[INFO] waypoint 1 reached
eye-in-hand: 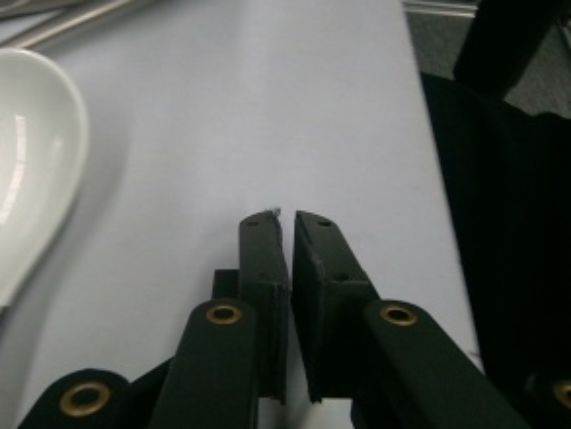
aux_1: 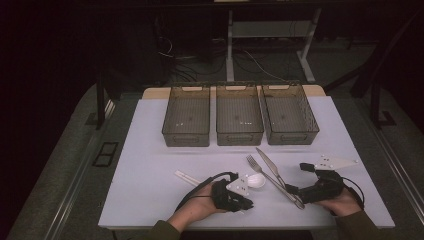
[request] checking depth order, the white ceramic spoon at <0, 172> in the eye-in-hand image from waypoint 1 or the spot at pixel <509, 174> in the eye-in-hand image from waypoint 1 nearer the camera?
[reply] The white ceramic spoon at <0, 172> in the eye-in-hand image from waypoint 1
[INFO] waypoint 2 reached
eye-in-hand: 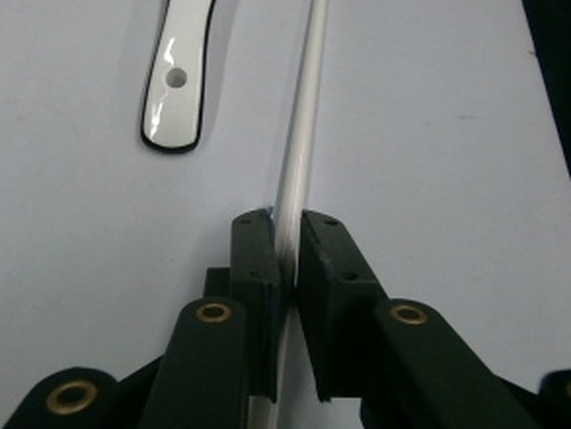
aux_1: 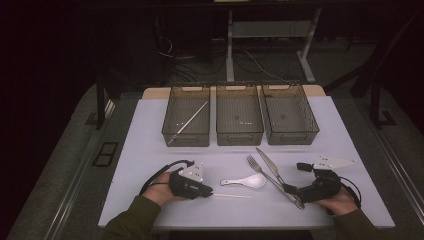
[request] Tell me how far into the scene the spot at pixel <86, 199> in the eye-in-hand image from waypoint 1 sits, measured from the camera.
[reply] Approx. 0.117 m
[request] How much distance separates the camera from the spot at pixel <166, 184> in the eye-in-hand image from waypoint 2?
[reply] Approx. 0.121 m
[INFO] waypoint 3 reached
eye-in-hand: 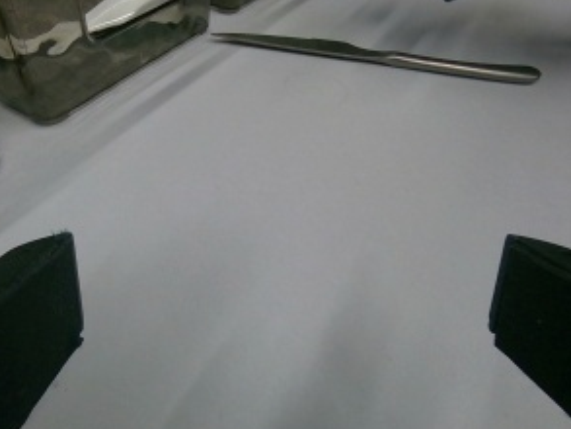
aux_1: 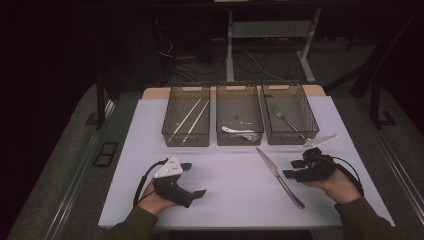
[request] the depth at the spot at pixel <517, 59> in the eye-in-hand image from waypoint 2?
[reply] Approx. 0.161 m
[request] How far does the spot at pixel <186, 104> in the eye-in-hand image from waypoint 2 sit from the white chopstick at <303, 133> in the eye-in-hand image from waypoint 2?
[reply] Approx. 0.037 m
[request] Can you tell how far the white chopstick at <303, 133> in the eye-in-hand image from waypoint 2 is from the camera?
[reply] Approx. 0.133 m
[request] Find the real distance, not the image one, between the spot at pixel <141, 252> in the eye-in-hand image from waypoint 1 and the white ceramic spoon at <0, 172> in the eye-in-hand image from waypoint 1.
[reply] Approx. 0.042 m
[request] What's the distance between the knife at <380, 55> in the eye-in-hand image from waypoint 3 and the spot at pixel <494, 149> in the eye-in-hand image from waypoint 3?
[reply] Approx. 0.101 m
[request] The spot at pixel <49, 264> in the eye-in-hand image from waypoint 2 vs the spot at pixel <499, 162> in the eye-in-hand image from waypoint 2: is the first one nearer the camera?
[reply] Yes
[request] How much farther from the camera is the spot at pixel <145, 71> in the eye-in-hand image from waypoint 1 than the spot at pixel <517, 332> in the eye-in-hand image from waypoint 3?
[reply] 0.061 m
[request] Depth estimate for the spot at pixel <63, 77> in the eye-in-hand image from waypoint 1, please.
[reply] Approx. 0.108 m
